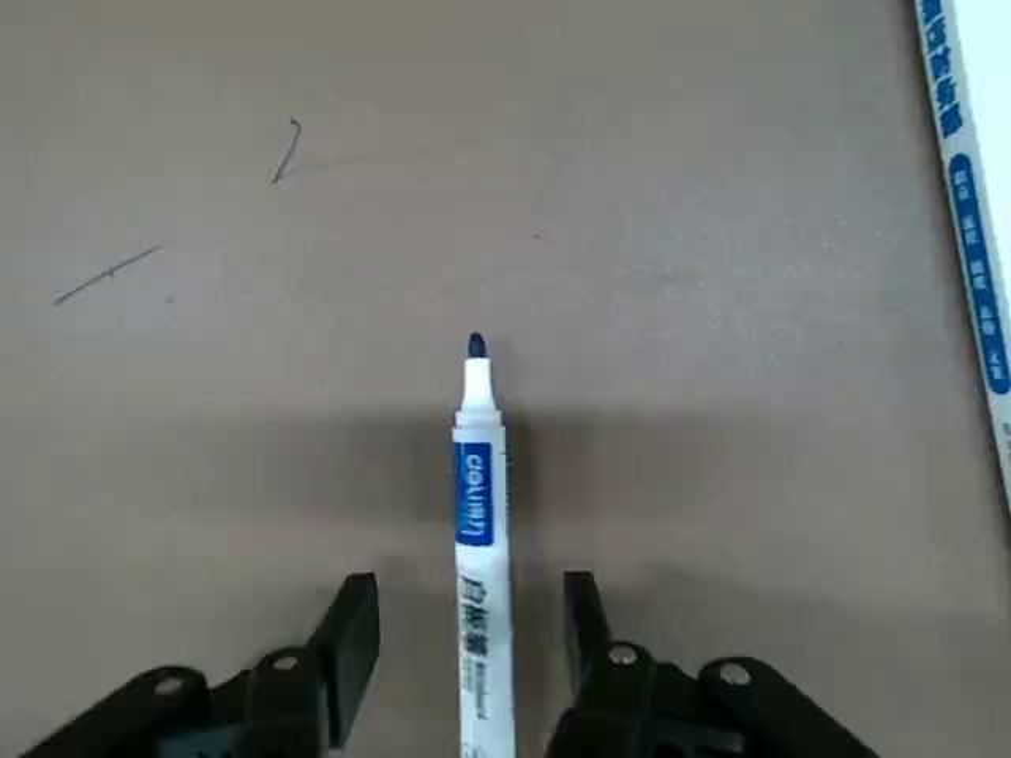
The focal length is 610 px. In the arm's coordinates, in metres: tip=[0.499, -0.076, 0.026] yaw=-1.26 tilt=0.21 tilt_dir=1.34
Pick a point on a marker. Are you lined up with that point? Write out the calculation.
Marker: at (481, 520)
Where the gripper would land: (474, 595)
Gap right in the picture ~ 0.003 m
Gap up in the picture ~ 0.019 m
Picture right, in the arm's axes = (cos(yaw), sin(yaw)) = (cos(-1.26), sin(-1.26)) = (0.306, -0.952)
Picture up, in the arm's axes = (-sin(yaw), cos(yaw)) = (0.952, 0.306)
Move = gap right * picture right + gap up * picture up = 0.003 * (0.306, -0.952) + 0.019 * (0.952, 0.306) = (0.019, 0.003) m
Goal = tip + move = (0.499, -0.076) + (0.019, 0.003) = (0.518, -0.073) m
Length of the move = sqrt(0.019**2 + 0.003**2) = 0.019 m
Lined up (within 0.02 m)? 0.019 < 0.02, so yes
